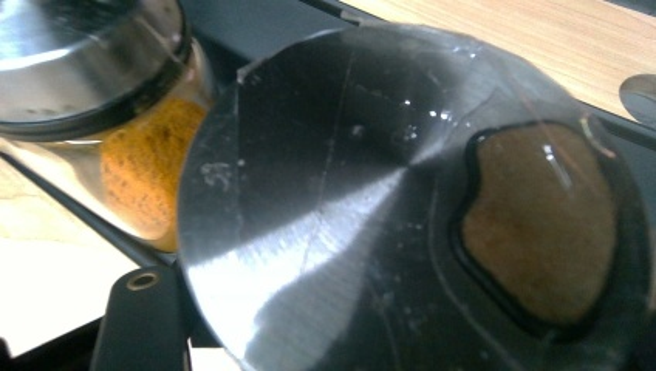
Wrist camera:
What's the range from the camera to the spot at x=205, y=17? (Unit: inches) Return JSON.
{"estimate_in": 10.6}
Report the point-to-point distance between the spot at x=27, y=221 and the spot at x=71, y=237. (Unit: inches) Return JSON.
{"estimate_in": 1.3}
What's the distance from my viewpoint to the spot at x=36, y=234? (Unit: inches) Return JSON.
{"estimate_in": 7.9}
If I'm looking through this camera, how far away is the spot at x=27, y=221? (Unit: inches) Return JSON.
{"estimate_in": 8.0}
is the spot at x=76, y=265 closer than 5 inches to the camera
Return JSON.
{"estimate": false}
how far away is the spot at x=616, y=81 from the camera in this shot
(Unit: inches) Return JSON.
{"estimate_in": 10.2}
From where this photo was taken, how far away is the spot at x=627, y=67? (Unit: inches) Return JSON.
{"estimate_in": 10.5}
At what distance from the camera does the spot at x=71, y=237 appear? (Unit: inches) Return JSON.
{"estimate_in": 7.8}
